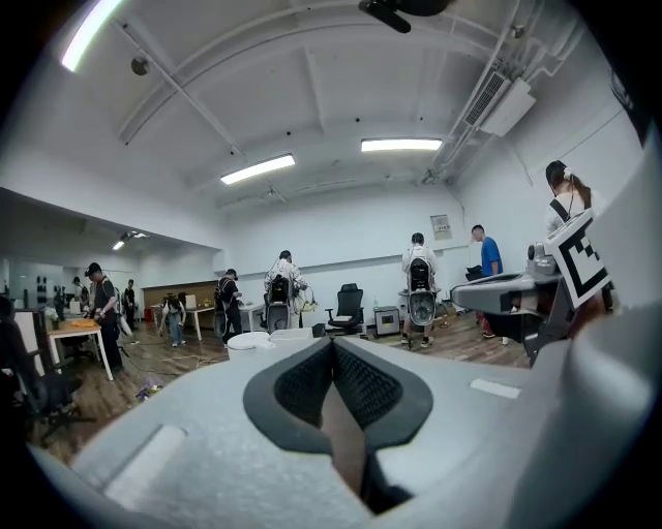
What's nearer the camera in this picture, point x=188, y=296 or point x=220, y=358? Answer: Point x=220, y=358
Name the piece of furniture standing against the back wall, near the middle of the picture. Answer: It is a black office chair.
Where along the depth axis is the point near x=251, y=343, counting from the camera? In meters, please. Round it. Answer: Approx. 0.4 m
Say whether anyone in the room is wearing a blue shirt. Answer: Yes, a person toward the right is wearing a blue shirt.
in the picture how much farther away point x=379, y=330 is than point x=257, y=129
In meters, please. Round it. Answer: Approx. 0.8 m
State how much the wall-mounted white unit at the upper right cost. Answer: Can't tell from the photo.
